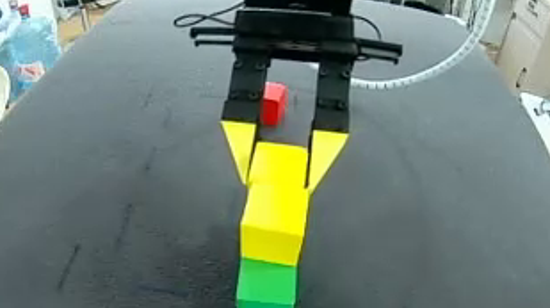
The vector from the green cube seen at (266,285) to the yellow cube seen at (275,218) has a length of four centimetres.
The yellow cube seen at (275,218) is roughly three centimetres across.
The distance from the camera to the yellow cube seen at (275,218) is eighteen centimetres.
